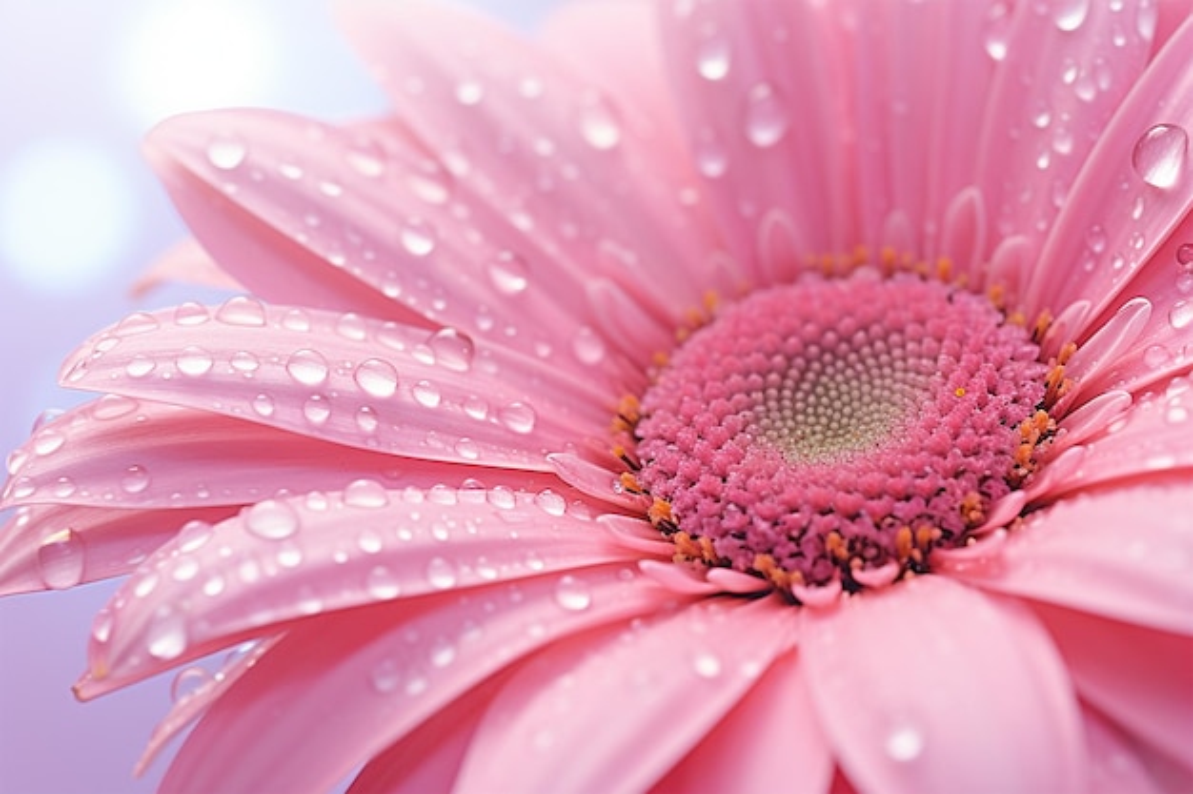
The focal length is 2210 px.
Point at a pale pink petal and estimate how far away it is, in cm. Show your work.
Location: (328, 564)
Endpoints: (92, 644), (580, 511)
Span in pixels = sqrt((580 - 92)^2 + (644 - 511)^2) = 506 px
Physical span ≈ 2.8 cm
Depth = focal length * physical span / span in pixels = 2210 * 2.8 / 506 = 12.2 cm
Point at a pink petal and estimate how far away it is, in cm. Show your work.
Location: (349, 383)
Endpoints: (75, 353), (605, 421)
Span in pixels = sqrt((605 - 75)^2 + (421 - 353)^2) = 534 px
Physical span ≈ 3.4 cm
Depth = focal length * physical span / span in pixels = 2210 * 3.4 / 534 = 14.1 cm
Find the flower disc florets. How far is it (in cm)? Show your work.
Location: (839, 427)
Endpoints: (637, 480), (1045, 374)
Span in pixels = sqrt((1045 - 637)^2 + (480 - 374)^2) = 422 px
Physical span ≈ 2.8 cm
Depth = focal length * physical span / span in pixels = 2210 * 2.8 / 422 = 14.7 cm
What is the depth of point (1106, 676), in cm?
11.9
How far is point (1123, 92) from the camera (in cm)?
14.6
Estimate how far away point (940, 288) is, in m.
0.16
